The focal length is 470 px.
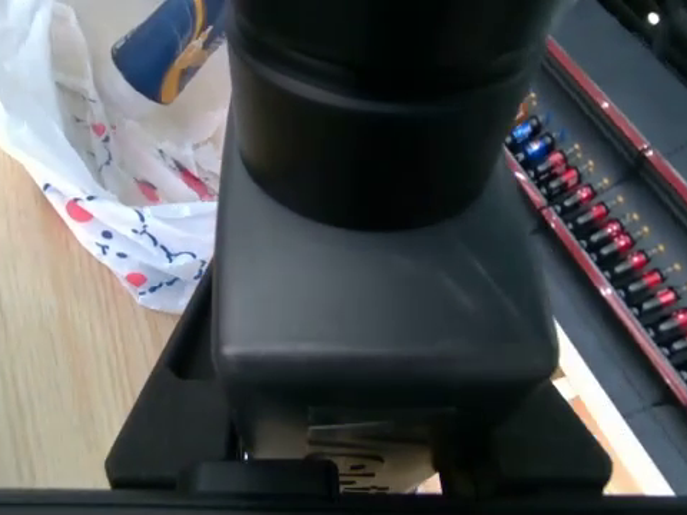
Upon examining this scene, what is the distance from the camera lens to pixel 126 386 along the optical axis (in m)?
0.217

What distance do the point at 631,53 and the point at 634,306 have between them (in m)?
1.702

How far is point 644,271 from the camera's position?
1738mm

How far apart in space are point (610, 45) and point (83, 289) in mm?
3218

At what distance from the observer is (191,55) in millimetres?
324

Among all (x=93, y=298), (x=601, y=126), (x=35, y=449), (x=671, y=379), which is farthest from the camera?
(x=601, y=126)

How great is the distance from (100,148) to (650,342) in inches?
71.25

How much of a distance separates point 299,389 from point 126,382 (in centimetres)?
19.6

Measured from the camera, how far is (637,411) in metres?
1.762

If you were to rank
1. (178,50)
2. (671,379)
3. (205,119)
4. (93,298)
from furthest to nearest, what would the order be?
(671,379) > (205,119) > (178,50) > (93,298)

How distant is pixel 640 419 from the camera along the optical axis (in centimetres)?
175.2

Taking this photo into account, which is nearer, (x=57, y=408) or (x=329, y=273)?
(x=329, y=273)

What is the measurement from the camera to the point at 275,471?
0.062 meters

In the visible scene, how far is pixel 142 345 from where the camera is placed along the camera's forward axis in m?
0.239

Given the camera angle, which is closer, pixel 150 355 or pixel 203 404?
pixel 203 404

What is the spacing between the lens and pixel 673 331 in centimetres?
165.0

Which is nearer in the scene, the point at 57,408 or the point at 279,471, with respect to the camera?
the point at 279,471

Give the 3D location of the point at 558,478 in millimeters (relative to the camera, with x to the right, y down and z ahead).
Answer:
(30, 32, 70)

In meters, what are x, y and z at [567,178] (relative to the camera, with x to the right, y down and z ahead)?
(0.835, -0.299, 1.854)

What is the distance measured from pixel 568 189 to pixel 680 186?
2.582 feet

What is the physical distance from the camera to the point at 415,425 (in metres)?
0.068

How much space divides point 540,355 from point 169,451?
0.173 ft

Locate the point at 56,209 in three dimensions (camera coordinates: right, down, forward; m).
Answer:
(-0.146, -0.024, 0.223)
